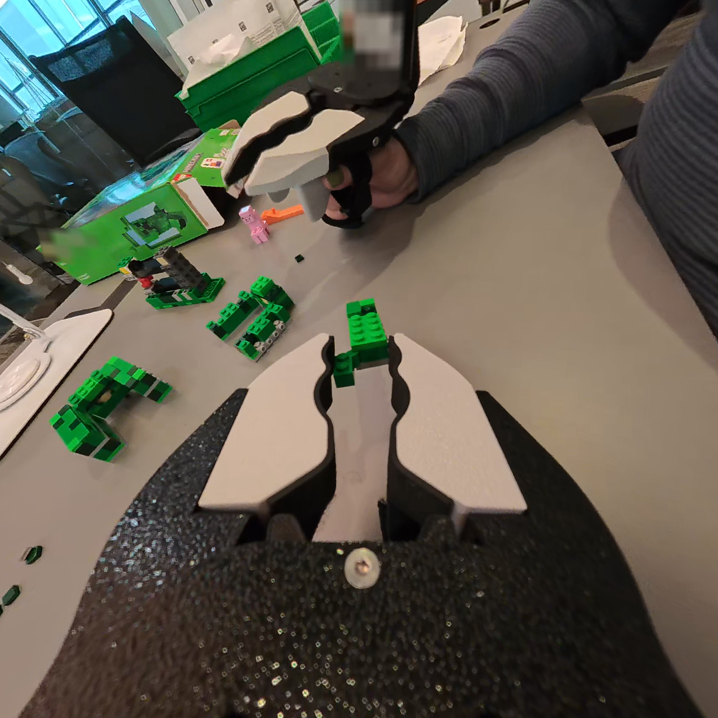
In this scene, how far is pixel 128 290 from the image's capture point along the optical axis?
43.8 centimetres

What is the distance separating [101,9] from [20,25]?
3.796ft

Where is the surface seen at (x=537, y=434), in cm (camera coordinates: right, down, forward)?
(8.3, 3.5, 14.1)

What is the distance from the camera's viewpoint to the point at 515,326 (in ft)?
0.583

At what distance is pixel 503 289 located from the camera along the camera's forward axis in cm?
19.6

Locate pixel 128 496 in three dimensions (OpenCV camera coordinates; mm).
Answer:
(-161, 95, 209)

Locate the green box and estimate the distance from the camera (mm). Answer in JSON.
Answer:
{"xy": [128, 229], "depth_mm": 438}

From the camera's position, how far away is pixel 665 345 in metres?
0.143

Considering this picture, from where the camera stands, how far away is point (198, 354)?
278 millimetres

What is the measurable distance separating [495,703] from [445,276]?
0.218m

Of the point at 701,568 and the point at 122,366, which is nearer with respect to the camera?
the point at 701,568

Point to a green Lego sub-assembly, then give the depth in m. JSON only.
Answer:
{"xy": [367, 334], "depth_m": 0.139}

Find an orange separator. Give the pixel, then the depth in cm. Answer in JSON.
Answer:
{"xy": [283, 212], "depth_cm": 38.0}

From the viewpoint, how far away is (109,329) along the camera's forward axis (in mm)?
380

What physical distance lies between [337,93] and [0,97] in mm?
6966

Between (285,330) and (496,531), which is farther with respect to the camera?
(285,330)

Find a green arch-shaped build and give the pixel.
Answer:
(254,322)

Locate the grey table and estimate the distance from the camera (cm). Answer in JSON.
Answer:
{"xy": [524, 349], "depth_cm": 16.7}

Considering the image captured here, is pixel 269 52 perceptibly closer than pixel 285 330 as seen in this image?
No

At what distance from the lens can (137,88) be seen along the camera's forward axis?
3.606ft

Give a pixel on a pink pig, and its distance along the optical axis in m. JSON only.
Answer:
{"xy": [256, 223], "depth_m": 0.356}

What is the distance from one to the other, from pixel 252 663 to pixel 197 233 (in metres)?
0.515

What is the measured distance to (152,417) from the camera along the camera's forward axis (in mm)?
250
